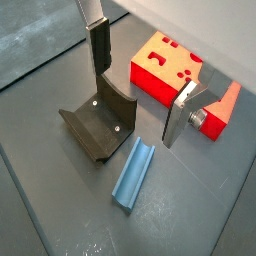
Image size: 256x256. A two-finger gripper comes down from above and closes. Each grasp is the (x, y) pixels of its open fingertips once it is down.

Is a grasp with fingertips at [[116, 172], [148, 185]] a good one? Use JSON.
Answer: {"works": true}

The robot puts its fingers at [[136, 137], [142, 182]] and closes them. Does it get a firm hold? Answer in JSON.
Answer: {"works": false, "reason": "finger_hits_object"}

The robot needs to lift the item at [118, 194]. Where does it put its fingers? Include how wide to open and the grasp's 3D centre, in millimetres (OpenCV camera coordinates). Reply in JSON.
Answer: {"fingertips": [[120, 164], [149, 184]], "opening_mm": 60, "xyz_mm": [18, 65, 292]}

